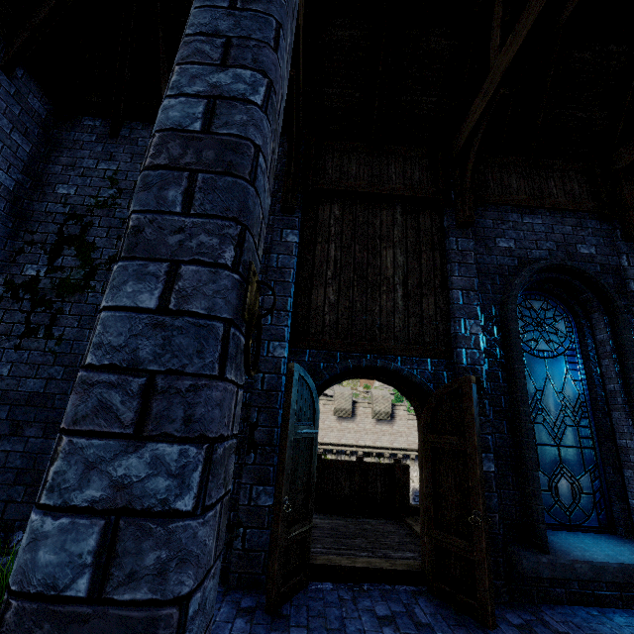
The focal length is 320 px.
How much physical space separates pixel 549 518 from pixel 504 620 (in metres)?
1.72

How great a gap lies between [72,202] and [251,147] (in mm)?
5783

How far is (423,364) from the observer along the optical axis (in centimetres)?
491

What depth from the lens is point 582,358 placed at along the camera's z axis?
5.36 m

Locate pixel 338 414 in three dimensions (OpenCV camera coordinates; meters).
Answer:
(1.62, 7.43, 24.14)

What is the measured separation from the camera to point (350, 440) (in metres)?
23.9

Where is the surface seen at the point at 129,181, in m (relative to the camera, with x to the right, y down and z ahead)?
(-3.31, -2.39, 5.60)

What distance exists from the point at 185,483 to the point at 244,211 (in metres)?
0.97

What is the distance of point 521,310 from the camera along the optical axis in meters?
5.58

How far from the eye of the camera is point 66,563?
2.75 ft

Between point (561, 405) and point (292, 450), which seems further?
point (561, 405)

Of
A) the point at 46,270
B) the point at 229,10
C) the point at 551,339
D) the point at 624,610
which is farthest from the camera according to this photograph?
the point at 551,339

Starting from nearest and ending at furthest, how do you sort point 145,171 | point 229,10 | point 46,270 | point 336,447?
point 145,171 → point 229,10 → point 46,270 → point 336,447

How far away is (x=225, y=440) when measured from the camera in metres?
1.11

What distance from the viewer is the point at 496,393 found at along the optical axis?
4.71 metres

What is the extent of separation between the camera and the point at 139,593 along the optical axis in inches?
32.5

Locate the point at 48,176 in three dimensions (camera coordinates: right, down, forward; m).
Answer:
(-4.72, -2.46, 5.56)

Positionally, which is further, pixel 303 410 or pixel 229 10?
pixel 303 410

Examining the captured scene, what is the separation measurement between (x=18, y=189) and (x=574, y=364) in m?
9.75

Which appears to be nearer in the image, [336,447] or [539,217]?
[539,217]

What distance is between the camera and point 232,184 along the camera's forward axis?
4.11 feet

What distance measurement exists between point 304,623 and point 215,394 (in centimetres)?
362

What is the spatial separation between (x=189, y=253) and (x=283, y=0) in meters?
1.55
